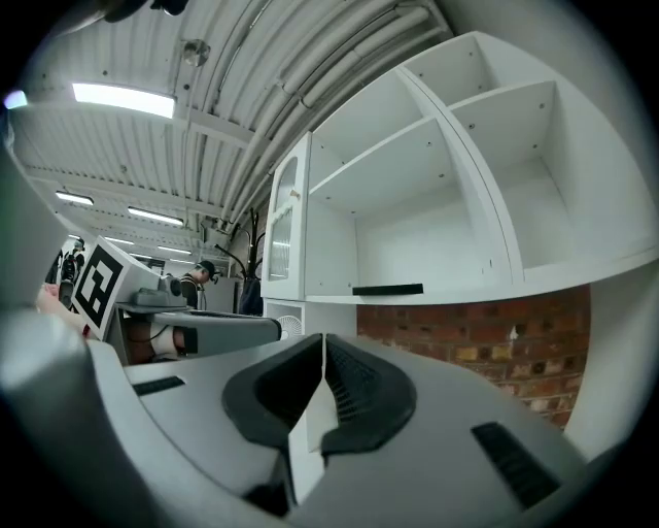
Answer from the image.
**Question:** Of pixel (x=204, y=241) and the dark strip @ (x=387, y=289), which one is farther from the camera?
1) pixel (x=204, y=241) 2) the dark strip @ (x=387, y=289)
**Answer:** 1)

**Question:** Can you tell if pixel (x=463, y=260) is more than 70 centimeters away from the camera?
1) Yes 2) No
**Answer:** 2)

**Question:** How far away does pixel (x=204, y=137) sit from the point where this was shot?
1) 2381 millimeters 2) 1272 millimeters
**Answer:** 2)

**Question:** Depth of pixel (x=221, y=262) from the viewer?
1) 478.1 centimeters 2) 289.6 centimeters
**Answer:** 2)

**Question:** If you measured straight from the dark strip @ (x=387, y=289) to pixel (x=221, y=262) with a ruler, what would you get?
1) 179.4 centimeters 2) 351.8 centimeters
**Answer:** 2)

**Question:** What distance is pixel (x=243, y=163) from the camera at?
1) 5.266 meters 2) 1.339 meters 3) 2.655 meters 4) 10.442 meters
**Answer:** 2)

